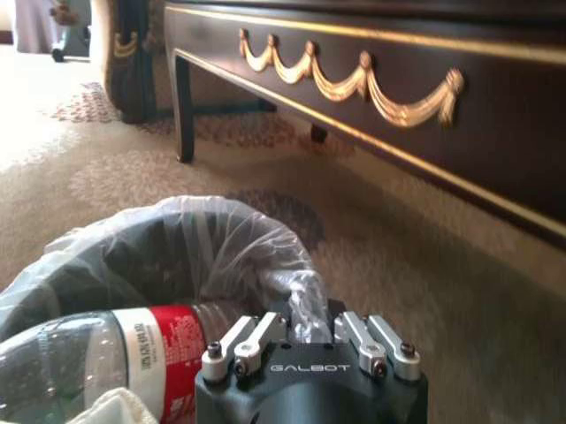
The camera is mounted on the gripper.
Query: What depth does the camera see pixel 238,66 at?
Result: 606mm.
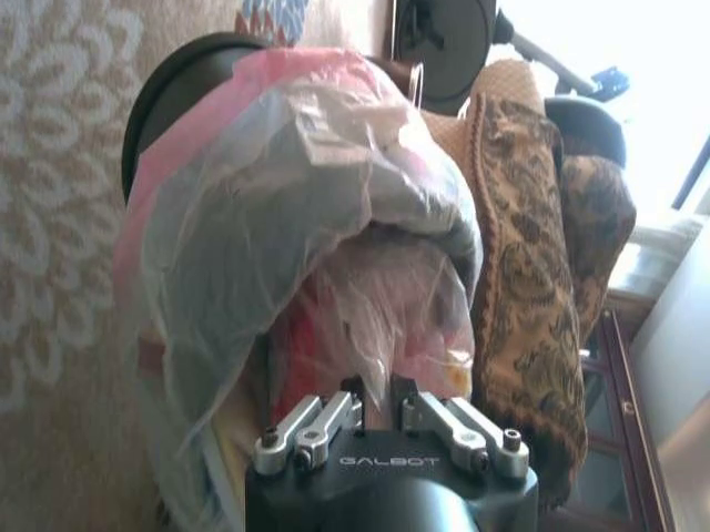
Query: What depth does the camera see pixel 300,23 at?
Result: 874mm.
